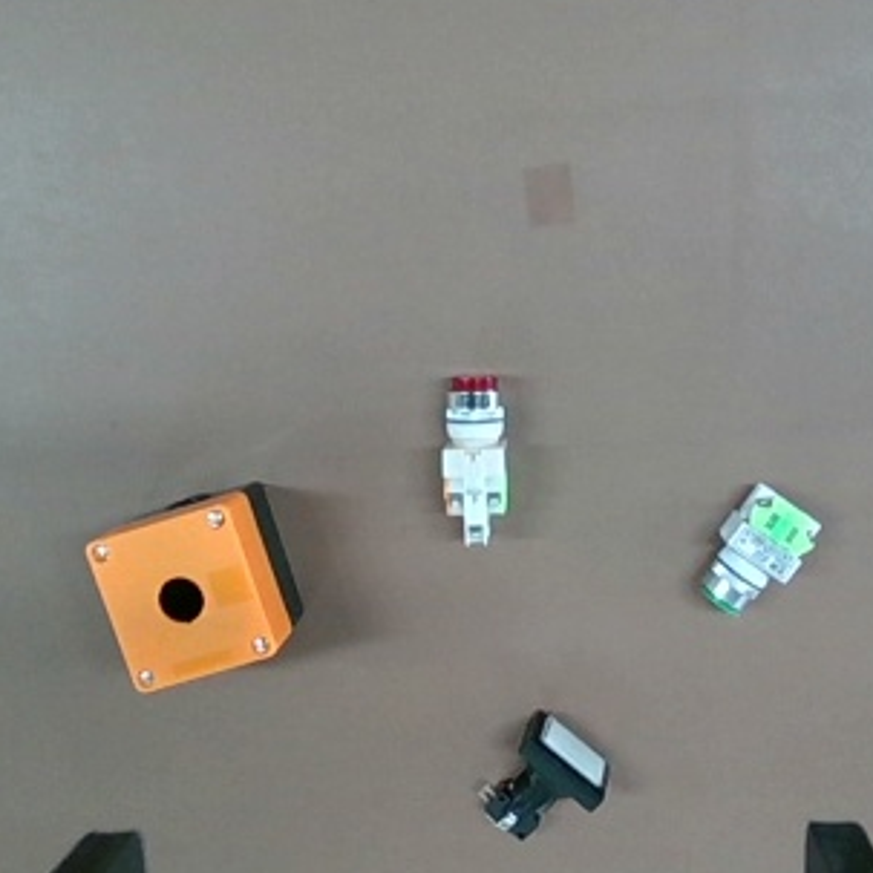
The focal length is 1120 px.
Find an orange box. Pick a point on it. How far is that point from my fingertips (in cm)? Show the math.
Where the fingertips would meet: pixel (483, 852), depth: about 16.4 cm
Orange box: pixel (194, 583), depth: about 53.3 cm
Ahead = object depth - fingertip depth = 53.3 - 16.4 = 36.9 cm
Right of the fingertips: about -16.1 cm
Down from the fingertips: about 1.1 cm
Total distance = sqrt(ahead^2 + right^2 + down^2) = sqrt(36.9^2 + (-16.1)^2 + 1.1^2) = 40.3 cm
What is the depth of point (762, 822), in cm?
60.8
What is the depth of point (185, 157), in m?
0.558
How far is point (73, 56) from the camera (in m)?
0.551
